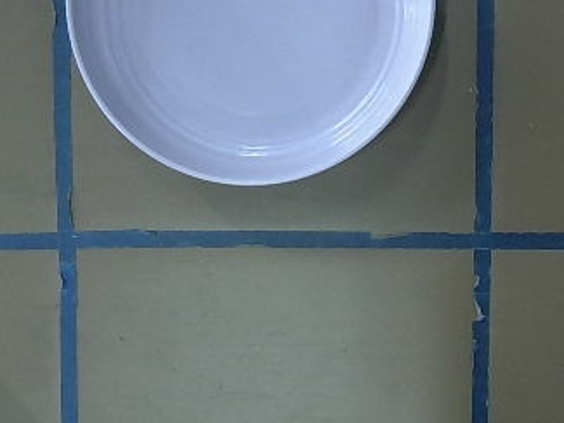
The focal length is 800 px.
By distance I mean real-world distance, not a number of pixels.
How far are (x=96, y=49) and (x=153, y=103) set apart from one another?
0.137 ft

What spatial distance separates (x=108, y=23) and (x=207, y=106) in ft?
0.232

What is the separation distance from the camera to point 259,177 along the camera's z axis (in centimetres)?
45.0

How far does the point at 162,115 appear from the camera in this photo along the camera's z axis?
0.473m

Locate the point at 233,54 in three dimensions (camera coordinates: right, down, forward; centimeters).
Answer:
(-2.7, -9.0, 47.2)

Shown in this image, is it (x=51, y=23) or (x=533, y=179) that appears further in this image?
(x=51, y=23)

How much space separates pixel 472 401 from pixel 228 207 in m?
0.183

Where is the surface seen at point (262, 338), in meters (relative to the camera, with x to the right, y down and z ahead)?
(-0.011, 0.075, 0.478)

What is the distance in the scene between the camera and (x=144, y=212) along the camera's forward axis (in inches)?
19.17

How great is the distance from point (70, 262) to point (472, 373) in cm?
24.5

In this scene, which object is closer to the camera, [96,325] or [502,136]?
[502,136]

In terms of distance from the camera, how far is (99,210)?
0.491 metres

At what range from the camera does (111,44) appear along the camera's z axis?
47.3 cm

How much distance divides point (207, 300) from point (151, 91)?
0.125 m

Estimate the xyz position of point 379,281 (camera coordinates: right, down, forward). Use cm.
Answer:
(5.6, 4.1, 46.6)

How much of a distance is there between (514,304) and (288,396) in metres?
0.143

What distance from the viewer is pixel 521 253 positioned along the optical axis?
452 mm

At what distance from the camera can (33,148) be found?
1.628 feet

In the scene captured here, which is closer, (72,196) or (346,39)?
(346,39)

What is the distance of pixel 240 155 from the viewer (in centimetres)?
46.4

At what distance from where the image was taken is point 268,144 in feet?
1.525
